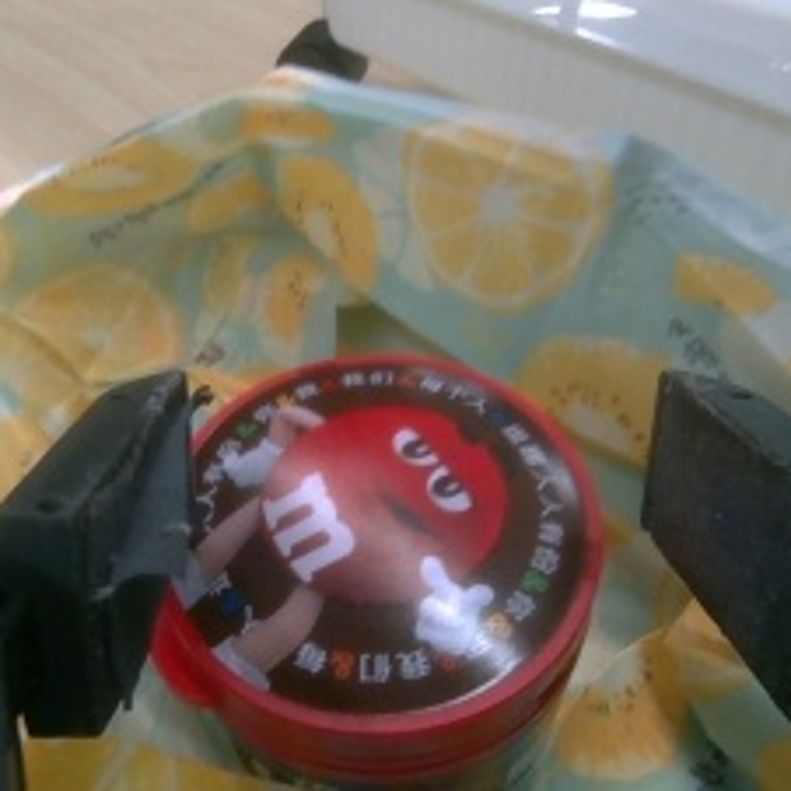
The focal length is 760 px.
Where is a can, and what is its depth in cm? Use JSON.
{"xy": [376, 617], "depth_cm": 9.9}
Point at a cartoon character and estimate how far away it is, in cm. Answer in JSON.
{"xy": [376, 509], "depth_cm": 10.9}
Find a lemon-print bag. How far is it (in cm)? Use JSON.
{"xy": [323, 218], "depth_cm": 20.9}
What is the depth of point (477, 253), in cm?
18.0
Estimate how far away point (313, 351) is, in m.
0.21
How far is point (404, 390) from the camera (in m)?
0.12
